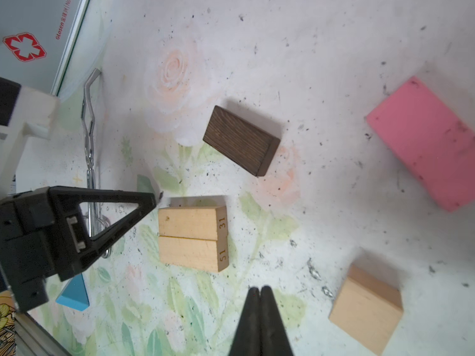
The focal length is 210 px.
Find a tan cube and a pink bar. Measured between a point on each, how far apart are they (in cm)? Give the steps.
Tan cube: pixel (367, 312), depth ~ 11.5 cm
Pink bar: pixel (438, 144), depth ~ 10.4 cm
Difference in the image plane ~ 8.8 cm
Depth difference = 11.5 - 10.4 = 1.1 cm
Total distance = sqrt(difference in the image plane**2 + depth difference**2) = sqrt(8.8**2 + 1.1**2) = 8.9 cm
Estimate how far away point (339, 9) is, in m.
0.137
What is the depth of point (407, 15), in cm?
12.0
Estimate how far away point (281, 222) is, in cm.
16.1
